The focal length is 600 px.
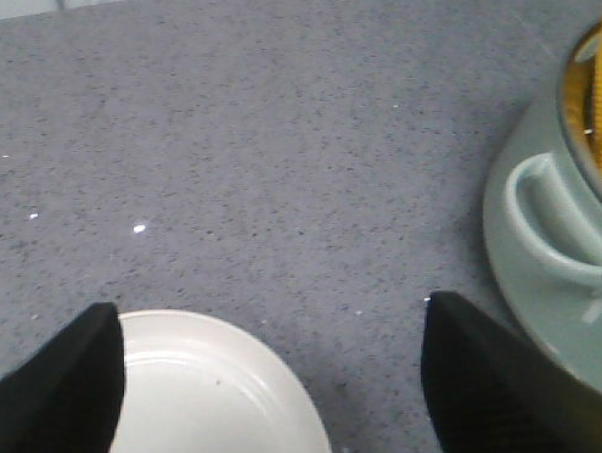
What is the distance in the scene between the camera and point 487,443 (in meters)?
0.096

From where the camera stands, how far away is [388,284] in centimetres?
40.5

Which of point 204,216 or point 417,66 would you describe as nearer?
point 204,216

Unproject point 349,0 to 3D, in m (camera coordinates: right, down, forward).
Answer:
(0.047, -0.216, 0.572)

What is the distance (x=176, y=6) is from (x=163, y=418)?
1.245ft

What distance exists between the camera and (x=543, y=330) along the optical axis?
13.34 inches

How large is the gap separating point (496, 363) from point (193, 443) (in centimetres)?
27.7

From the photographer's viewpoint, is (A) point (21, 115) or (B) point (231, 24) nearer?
(A) point (21, 115)

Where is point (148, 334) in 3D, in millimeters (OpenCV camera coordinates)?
(-89, 63, 354)

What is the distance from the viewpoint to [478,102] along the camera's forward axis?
0.504 meters

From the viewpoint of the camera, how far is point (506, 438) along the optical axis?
3.49 inches

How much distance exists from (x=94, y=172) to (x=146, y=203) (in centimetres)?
5.1

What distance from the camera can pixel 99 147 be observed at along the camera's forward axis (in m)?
0.455

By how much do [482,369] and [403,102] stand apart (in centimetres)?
42.6

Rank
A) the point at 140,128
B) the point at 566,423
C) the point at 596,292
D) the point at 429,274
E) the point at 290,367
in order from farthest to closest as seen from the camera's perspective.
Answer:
the point at 140,128
the point at 429,274
the point at 290,367
the point at 596,292
the point at 566,423

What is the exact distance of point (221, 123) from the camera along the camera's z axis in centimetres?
47.7

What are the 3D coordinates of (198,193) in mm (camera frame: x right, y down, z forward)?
(-74, -24, 436)

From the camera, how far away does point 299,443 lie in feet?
1.071

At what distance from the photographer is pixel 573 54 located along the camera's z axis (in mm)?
334

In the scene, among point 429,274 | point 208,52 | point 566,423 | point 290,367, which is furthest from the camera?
point 208,52

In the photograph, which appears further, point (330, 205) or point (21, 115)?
point (21, 115)

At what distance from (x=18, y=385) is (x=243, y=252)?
0.325 meters

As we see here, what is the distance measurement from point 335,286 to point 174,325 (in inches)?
4.26
